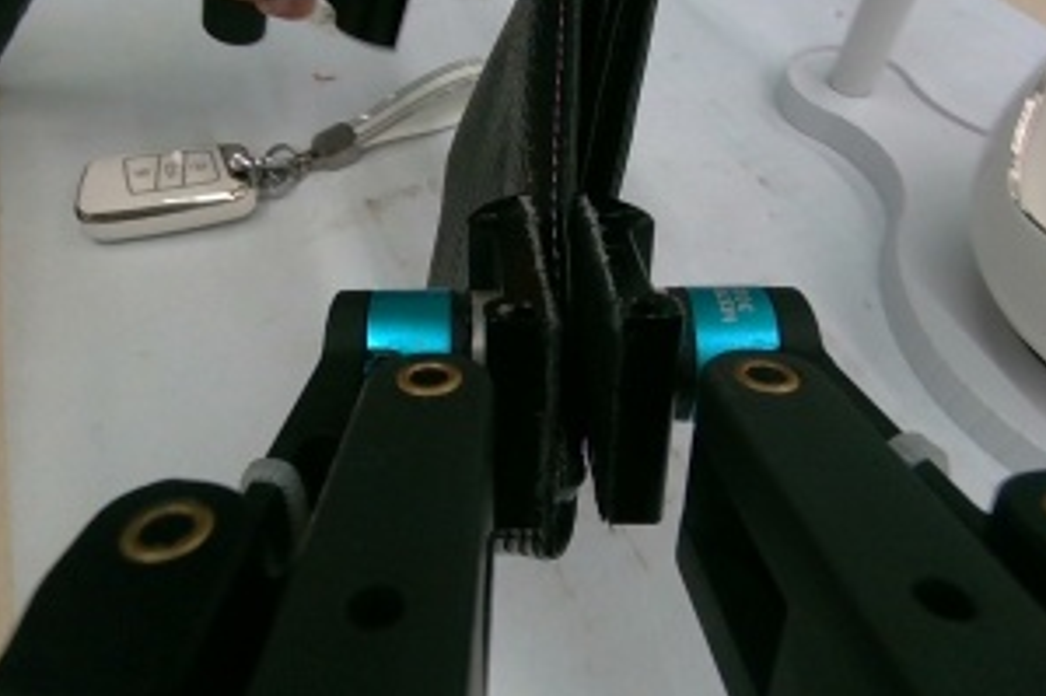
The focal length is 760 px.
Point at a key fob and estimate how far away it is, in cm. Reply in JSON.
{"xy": [152, 194], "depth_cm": 28.9}
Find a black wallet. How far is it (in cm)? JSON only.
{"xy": [536, 159], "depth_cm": 11.1}
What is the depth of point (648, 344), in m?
0.086
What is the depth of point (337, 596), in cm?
5.0
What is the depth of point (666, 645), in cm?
20.0
